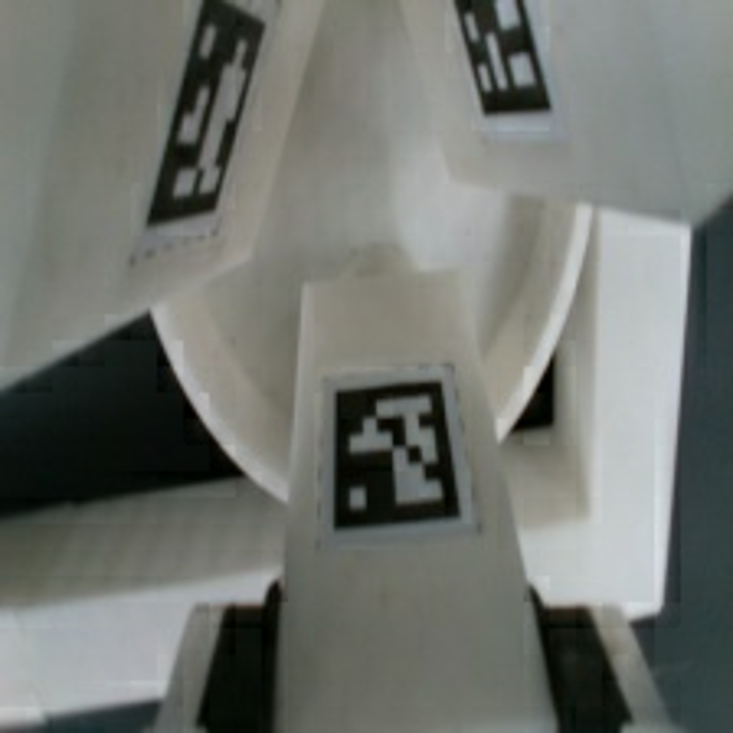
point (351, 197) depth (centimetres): 13.5
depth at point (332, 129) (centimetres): 13.2
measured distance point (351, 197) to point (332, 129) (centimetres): 1.1
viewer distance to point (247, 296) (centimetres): 13.3
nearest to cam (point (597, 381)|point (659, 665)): point (597, 381)
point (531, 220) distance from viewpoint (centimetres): 12.8
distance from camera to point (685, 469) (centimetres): 15.9
